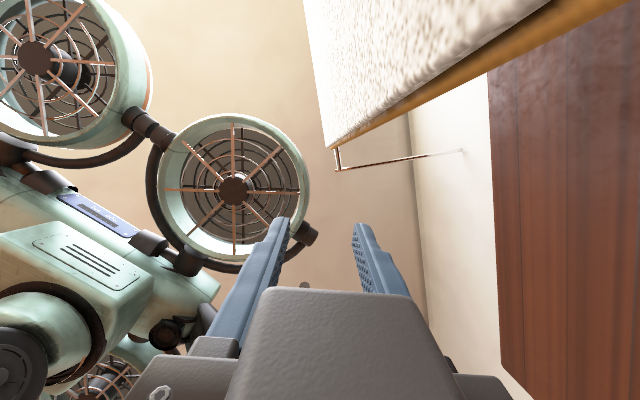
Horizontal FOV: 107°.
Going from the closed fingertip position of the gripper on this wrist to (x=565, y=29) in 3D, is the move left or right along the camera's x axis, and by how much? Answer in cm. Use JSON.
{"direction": "right", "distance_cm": 10.1}

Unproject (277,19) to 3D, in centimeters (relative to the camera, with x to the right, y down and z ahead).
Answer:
(-25.1, -106.7, 142.2)

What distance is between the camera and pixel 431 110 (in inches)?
50.02

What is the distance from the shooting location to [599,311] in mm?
562

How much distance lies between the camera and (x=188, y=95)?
145.5 centimetres

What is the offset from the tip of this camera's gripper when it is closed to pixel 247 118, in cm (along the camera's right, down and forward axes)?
(-11.2, -14.7, 20.2)

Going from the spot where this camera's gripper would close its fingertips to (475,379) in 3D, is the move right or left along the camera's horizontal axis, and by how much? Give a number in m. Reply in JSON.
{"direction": "right", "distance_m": 0.035}

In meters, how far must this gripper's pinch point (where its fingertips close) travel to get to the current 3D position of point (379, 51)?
0.20

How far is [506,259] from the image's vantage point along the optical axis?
2.682 ft

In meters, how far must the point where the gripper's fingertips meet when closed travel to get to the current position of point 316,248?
1.51

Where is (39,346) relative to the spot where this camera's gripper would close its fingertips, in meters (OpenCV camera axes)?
(-0.278, 0.123, 0.071)

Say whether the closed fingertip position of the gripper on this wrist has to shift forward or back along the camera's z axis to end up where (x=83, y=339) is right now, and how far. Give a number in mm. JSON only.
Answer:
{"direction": "forward", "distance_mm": 100}

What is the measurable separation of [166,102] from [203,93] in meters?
0.23

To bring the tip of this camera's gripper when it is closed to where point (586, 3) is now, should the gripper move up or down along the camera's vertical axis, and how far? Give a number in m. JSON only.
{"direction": "up", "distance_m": 0.093}

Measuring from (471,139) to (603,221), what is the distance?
0.57 meters

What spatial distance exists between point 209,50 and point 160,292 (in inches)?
60.00

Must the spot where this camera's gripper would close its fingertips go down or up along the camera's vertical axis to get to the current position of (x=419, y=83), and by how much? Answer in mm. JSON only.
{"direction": "up", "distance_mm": 115}

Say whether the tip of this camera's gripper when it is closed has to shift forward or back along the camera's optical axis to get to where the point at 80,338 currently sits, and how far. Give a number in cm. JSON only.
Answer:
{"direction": "forward", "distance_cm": 9.7}

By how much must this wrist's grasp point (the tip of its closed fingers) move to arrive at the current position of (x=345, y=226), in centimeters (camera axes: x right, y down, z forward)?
(17.3, 15.9, 147.0)

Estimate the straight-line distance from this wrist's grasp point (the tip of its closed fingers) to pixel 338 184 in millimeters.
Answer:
1435
